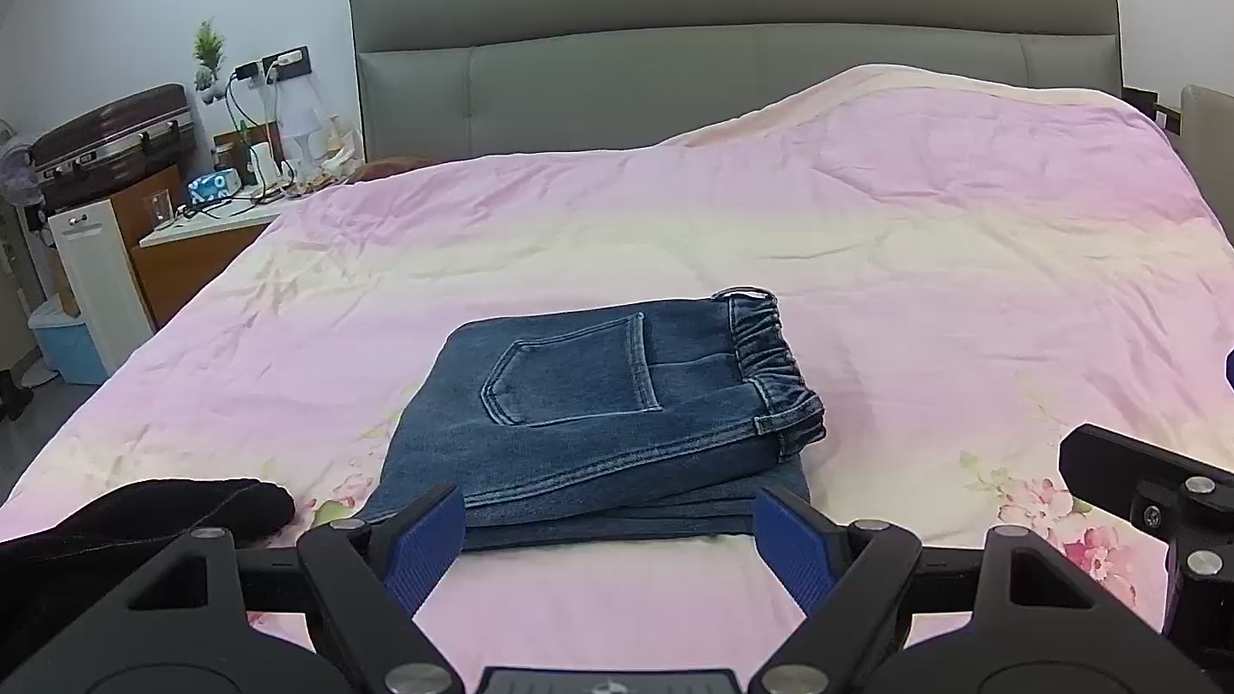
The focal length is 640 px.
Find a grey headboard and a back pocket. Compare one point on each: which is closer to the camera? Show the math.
Grey headboard: at (636, 37), depth ~ 127.3 cm
Back pocket: at (593, 370), depth ~ 47.3 cm
Depths: 47.3 < 127.3
Answer: back pocket
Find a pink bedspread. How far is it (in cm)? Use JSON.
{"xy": [993, 270], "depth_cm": 60.5}
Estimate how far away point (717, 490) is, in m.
0.376
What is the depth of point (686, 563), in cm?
34.8
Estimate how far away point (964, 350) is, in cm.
49.2
